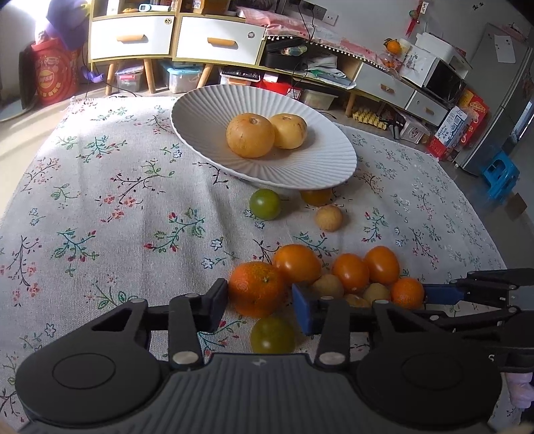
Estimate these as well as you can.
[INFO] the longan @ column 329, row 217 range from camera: 21.1 centimetres
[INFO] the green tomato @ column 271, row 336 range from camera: 13.0 centimetres
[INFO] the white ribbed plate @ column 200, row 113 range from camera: 24.6 centimetres
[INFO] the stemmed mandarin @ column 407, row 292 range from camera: 16.6 centimetres
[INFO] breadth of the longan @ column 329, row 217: 2.6 centimetres
